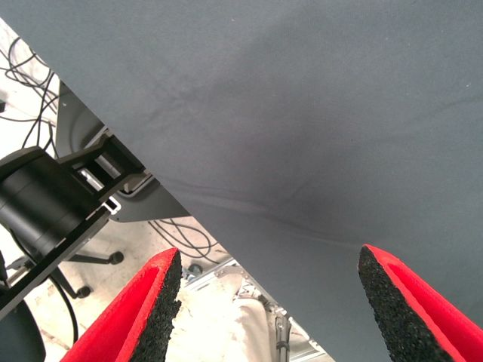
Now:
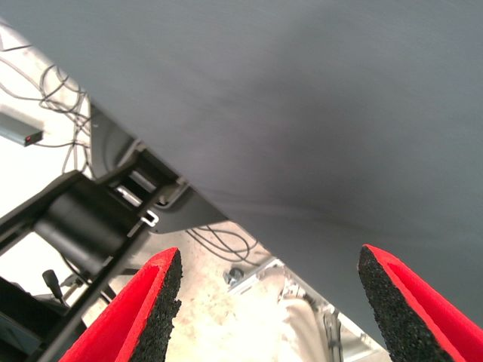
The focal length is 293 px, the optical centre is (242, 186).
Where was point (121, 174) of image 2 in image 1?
[85, 157]
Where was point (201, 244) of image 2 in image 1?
[162, 237]
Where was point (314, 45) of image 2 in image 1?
[274, 58]
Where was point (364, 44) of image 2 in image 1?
[317, 64]
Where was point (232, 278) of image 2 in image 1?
[191, 274]
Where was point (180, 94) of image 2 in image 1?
[147, 85]
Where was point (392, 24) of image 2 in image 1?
[341, 50]
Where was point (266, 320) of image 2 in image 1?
[220, 318]
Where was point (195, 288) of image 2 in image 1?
hidden
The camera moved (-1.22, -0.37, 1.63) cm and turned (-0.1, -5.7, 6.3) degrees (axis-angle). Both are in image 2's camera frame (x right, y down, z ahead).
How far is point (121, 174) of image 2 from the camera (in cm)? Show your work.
Match in image 1: (85, 157)
Lens distortion: small
Corrected for the turn = (85, 157) rotated by (0.1, 5.7, -6.3) degrees = (119, 173)
Disparity in x = 119 - 121 = -2 px, too small to triangulate
Depth by eye ~ 67.2 cm
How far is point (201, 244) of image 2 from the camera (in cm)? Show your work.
Match in image 1: (162, 237)
Lens distortion: small
Corrected for the turn = (162, 237) rotated by (0.1, 5.7, -6.3) degrees = (198, 242)
Disparity in x = 198 - 201 = -3 px, too small to triangulate
Depth by eye ~ 144.9 cm
